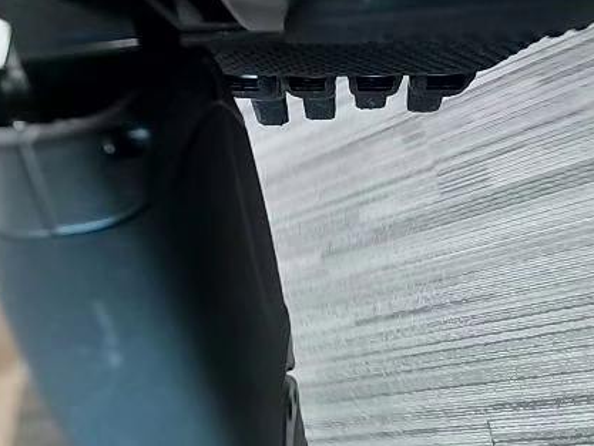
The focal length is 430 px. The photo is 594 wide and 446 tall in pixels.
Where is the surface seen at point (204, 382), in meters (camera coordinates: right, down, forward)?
(-0.012, 0.022, 0.062)

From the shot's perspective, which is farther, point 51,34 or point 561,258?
point 561,258

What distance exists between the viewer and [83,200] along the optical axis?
0.05 metres

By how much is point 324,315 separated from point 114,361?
66.4cm

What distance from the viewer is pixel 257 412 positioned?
0.07 meters

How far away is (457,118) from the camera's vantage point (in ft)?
2.18

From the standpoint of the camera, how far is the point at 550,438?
480 mm

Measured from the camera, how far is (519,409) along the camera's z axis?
50.7 centimetres

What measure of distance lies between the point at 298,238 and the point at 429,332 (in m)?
0.29

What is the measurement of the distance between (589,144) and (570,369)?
11.67 inches

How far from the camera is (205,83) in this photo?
58mm

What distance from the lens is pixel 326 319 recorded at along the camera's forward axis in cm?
70.0

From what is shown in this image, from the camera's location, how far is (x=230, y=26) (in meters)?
0.06

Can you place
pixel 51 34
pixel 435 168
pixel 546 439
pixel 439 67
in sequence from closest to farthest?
1. pixel 51 34
2. pixel 439 67
3. pixel 546 439
4. pixel 435 168

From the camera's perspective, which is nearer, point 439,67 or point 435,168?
point 439,67

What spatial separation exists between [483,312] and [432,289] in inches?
3.13

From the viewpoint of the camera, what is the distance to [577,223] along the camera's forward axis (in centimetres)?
52.0

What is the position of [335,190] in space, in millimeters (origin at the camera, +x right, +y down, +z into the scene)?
(69, -60, 768)

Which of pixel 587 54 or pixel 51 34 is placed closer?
pixel 51 34

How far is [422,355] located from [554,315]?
18.5 cm

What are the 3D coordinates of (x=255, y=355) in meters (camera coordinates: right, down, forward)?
(-0.006, 0.021, 0.069)

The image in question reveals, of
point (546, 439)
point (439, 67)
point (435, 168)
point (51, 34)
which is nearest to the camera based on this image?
point (51, 34)

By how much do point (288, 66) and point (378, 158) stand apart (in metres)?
0.68
